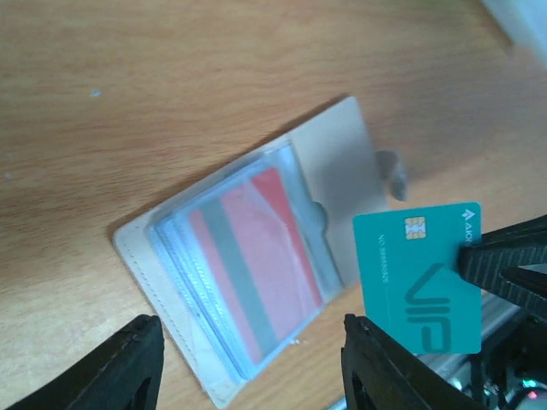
If the image were flipped vertically, which would be further left, the thin teal card @ (x=418, y=275) or the red card @ (x=253, y=257)? Format: JSON -> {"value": "the red card"}
From the wrist camera's view, which side of the thin teal card @ (x=418, y=275) faces toward the gripper: right or left? Format: JSON -> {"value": "left"}
